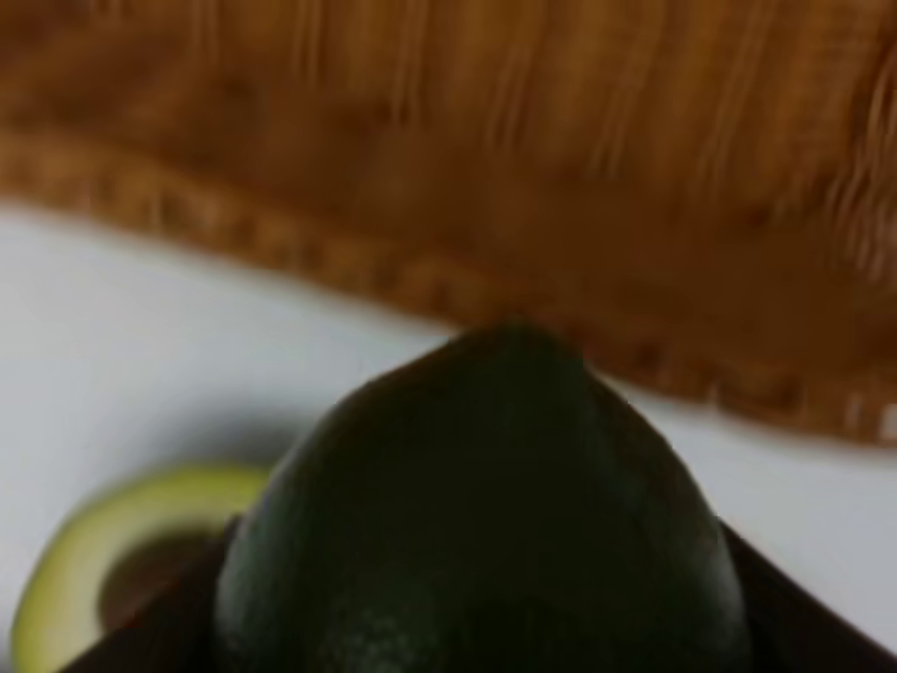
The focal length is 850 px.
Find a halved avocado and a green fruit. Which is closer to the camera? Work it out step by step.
Halved avocado: at (126, 543), depth ≈ 21.9 cm
Green fruit: at (481, 518), depth ≈ 8.5 cm
Compare the depths: 8.5 < 21.9
Closer to the camera: green fruit
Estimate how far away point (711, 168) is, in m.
0.200
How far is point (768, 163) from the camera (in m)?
0.201
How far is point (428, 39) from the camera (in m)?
0.190
